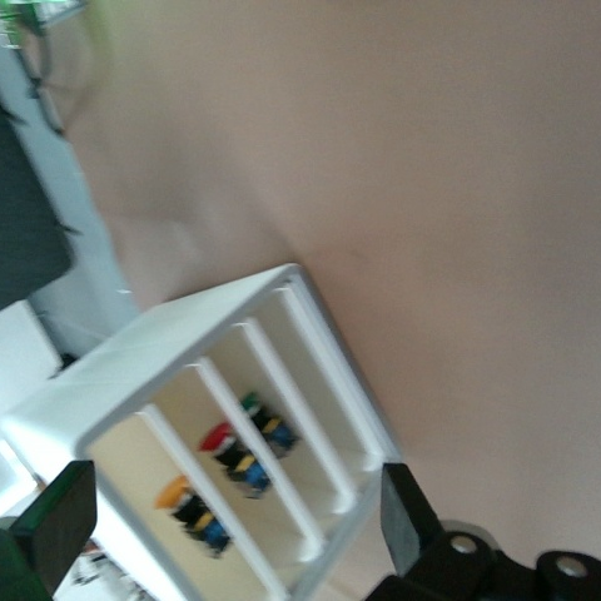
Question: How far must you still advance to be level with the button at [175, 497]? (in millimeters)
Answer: 273 mm

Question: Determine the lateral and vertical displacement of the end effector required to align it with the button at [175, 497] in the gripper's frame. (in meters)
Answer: 0.077 m left, 0.140 m down

